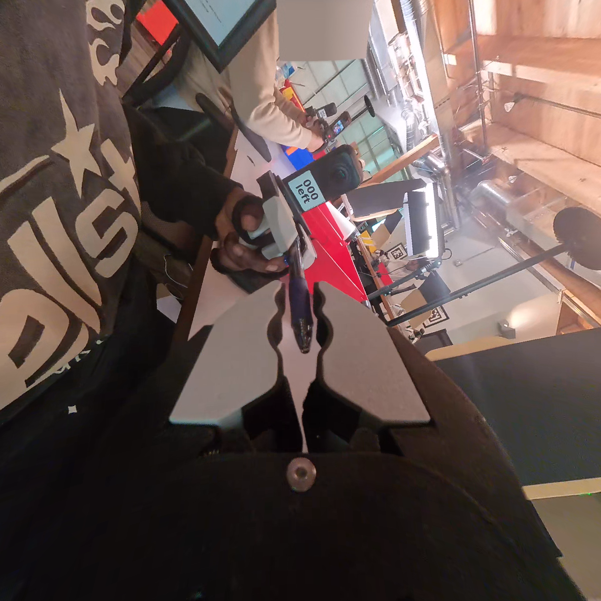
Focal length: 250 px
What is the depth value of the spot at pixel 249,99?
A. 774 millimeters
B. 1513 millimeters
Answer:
A
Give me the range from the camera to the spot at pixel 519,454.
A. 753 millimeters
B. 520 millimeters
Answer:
B
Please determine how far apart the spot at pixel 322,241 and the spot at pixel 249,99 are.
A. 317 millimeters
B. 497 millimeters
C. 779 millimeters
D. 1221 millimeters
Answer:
B
